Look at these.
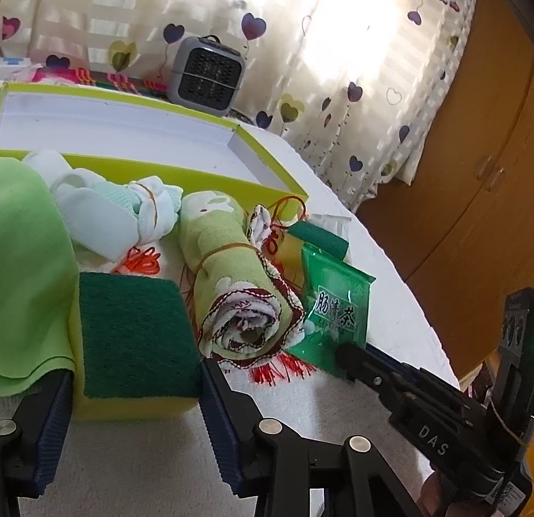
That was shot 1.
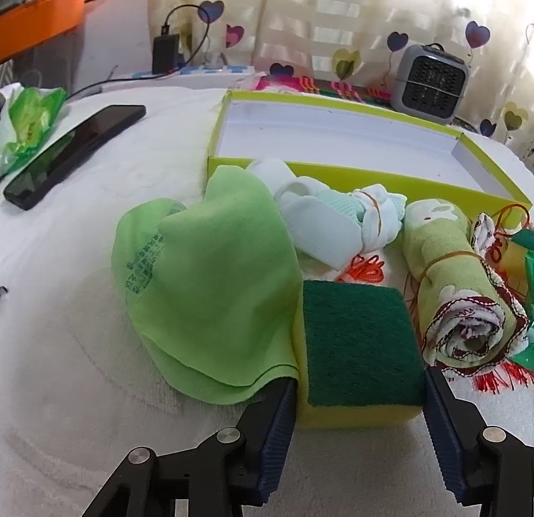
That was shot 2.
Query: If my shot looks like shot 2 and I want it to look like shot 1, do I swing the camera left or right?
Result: Right.
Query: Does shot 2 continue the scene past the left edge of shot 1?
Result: Yes.
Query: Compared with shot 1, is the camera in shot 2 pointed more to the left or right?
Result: Left.
